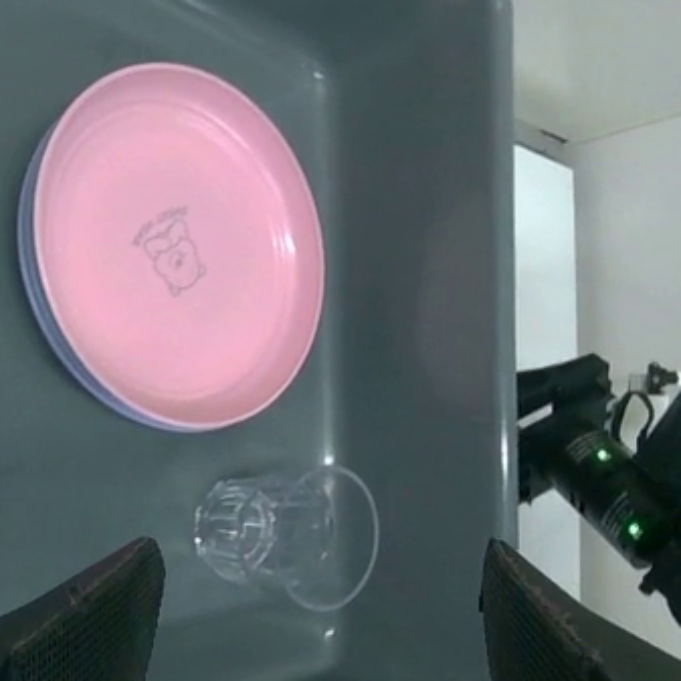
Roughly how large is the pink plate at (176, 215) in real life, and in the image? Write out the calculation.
True size ≈ 19.5 cm
Edge pixels: (146, 66), (212, 428)
Size in pixels = √((212 − 146)² + (428 − 66)²) = 368 px
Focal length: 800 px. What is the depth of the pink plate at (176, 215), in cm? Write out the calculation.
Depth = focal length × true size ÷ size in pixels = 800 × 19.5 ÷ 368 = 42.4 cm
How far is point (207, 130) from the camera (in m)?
0.455
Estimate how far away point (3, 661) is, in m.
0.087
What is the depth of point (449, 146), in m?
0.514
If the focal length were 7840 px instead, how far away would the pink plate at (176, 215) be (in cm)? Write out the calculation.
Depth = focal length × true size ÷ size in pixels = 7840 × 19.5 ÷ 368 = 415.4 cm
